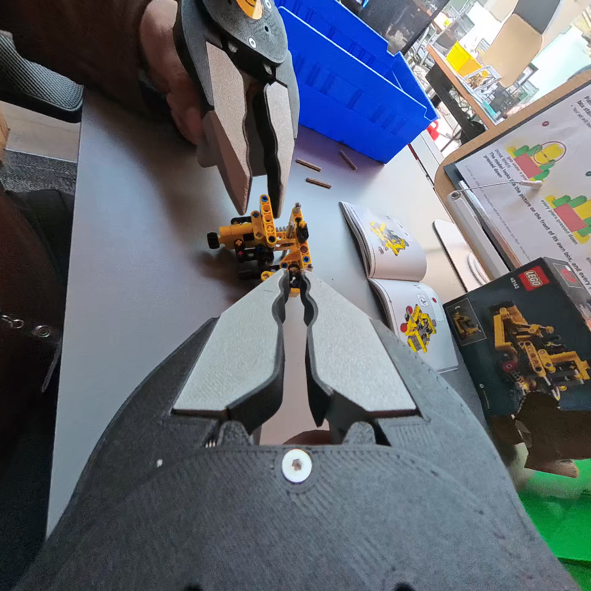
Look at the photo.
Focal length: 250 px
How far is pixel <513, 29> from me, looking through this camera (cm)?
146.4 cm
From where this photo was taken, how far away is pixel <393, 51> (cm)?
121.7 cm
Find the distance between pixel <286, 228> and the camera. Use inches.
8.0 in
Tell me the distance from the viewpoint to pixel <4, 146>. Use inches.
33.7 in
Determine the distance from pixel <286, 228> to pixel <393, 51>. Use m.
1.604 m
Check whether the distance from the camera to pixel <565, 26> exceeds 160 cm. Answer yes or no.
yes
